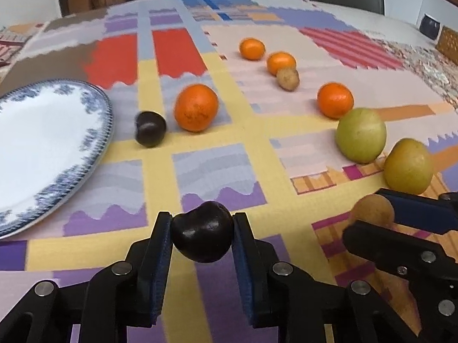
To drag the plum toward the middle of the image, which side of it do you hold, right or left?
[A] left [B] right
[B]
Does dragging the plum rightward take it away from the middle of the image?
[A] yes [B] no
[B]
